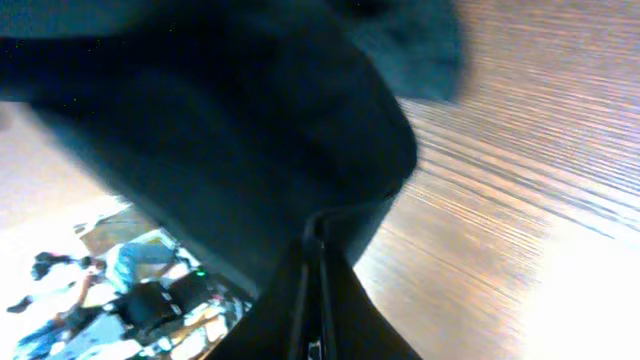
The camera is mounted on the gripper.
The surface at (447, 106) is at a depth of 21.6 cm.
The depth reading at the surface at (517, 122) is 19.2 cm.
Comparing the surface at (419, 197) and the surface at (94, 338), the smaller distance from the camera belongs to the surface at (419, 197).
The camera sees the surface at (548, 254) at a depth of 20.5 cm.
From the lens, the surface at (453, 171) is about 22.9 cm away.
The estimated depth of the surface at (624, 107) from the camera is 15.8 cm.
